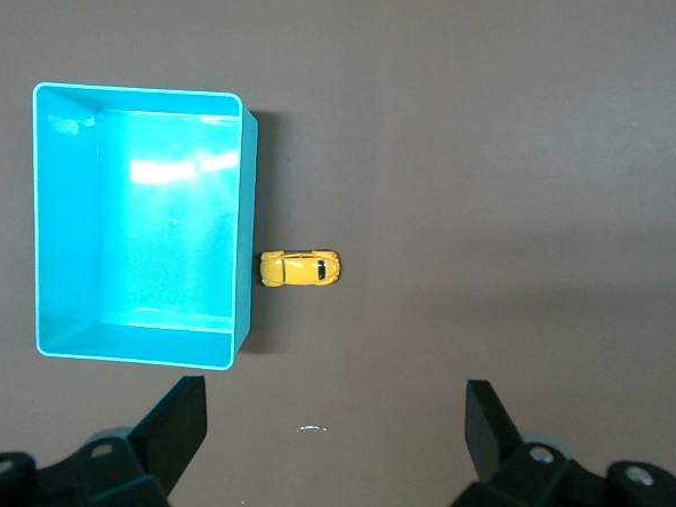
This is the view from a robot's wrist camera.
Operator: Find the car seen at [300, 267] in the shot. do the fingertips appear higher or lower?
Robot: Lower
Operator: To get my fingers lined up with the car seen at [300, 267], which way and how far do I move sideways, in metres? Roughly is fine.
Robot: Left: 0.07 metres
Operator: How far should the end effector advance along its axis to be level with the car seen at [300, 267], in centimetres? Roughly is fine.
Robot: Roughly 42 centimetres
